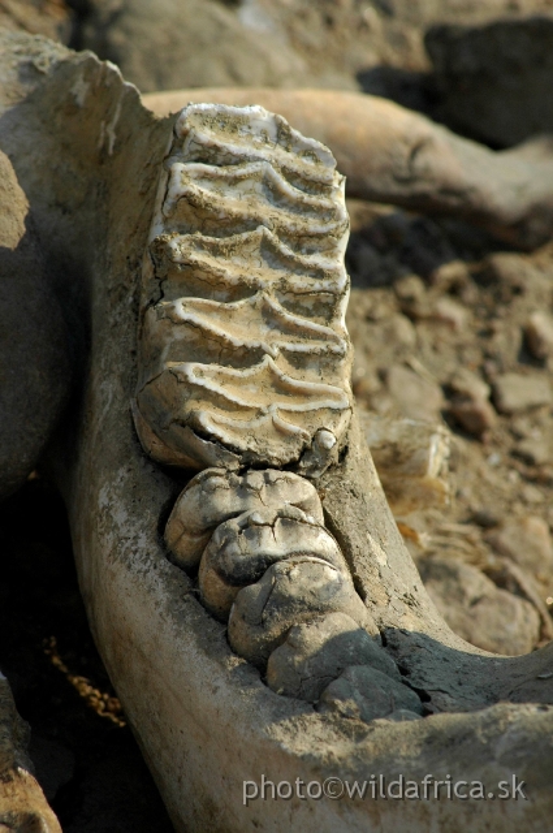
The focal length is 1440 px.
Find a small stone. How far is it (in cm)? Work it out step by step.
Location: (480, 608)
Opposite edges: (419, 564), (535, 646)
Size in the image = √((535 − 419)² + (646 − 564)²) = 142 px
Real size ≈ 6.4 cm
Depth = focal length × real size ÷ size in the image = 1440 × 6.4 ÷ 142 = 64.9 cm
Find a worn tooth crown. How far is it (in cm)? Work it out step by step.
Location: (243, 294)
Opposite edges: (236, 466), (251, 107)
Size in the image = √((251 − 236)² + (466 − 107)²) = 359 px
Real size ≈ 12.2 cm
Depth = focal length × real size ÷ size in the image = 1440 × 12.2 ÷ 359 = 48.9 cm
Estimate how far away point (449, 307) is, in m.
0.875
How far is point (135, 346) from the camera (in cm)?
50.8
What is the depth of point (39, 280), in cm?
50.8
